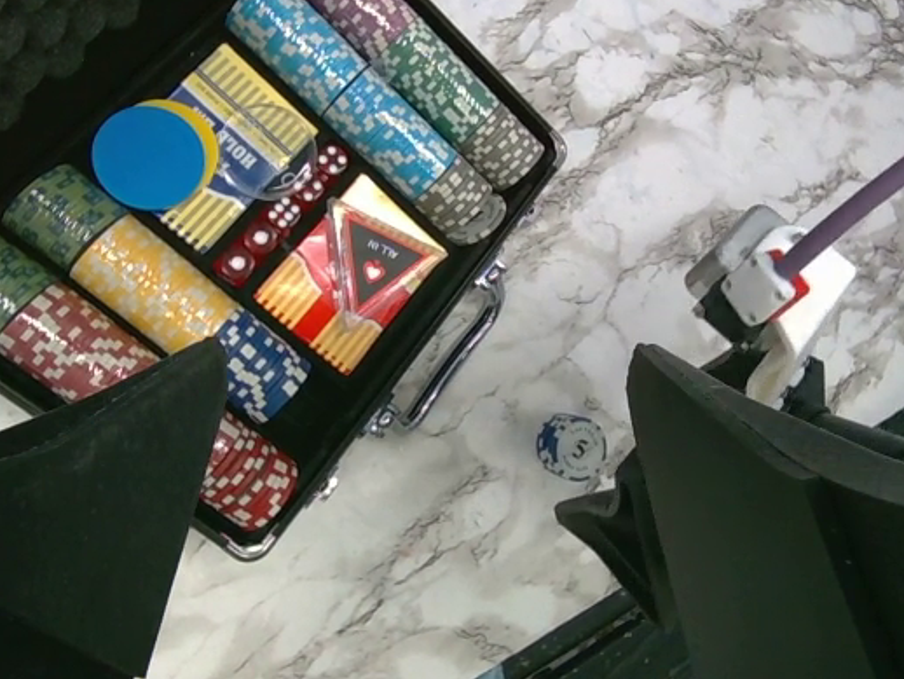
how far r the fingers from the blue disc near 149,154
Measured from the fingertips, the blue disc near 149,154 is 23.7 cm away.
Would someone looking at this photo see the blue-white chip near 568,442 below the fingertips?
Yes.
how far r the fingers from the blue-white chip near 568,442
Measured from the fingertips, the blue-white chip near 568,442 is 30.1 cm away.
